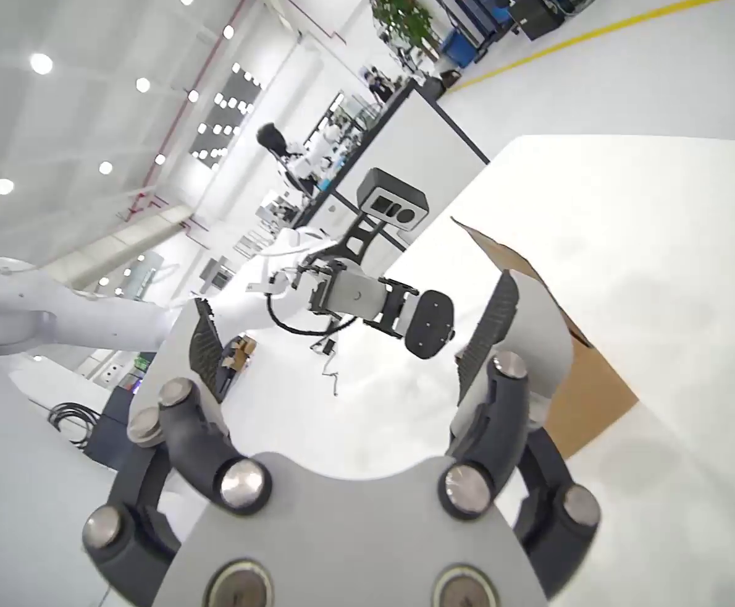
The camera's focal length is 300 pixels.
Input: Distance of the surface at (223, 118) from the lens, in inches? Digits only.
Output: 211.4
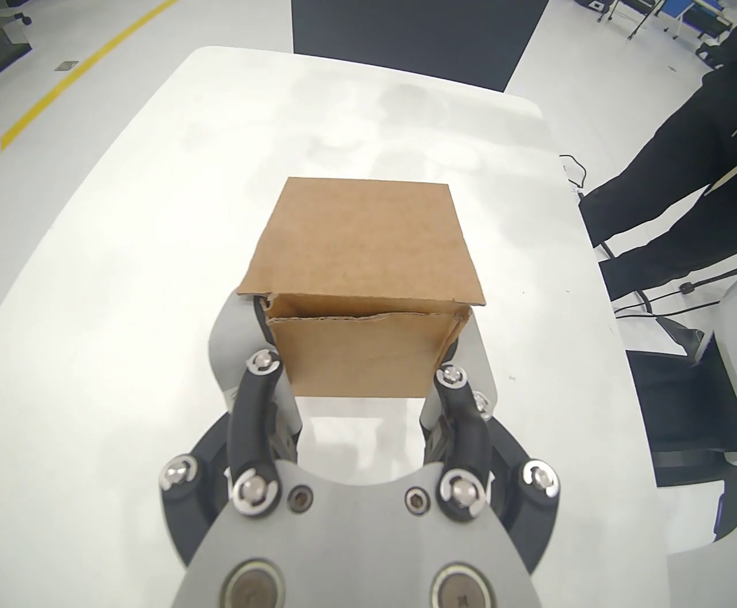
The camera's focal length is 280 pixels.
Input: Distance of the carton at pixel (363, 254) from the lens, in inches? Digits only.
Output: 4.1
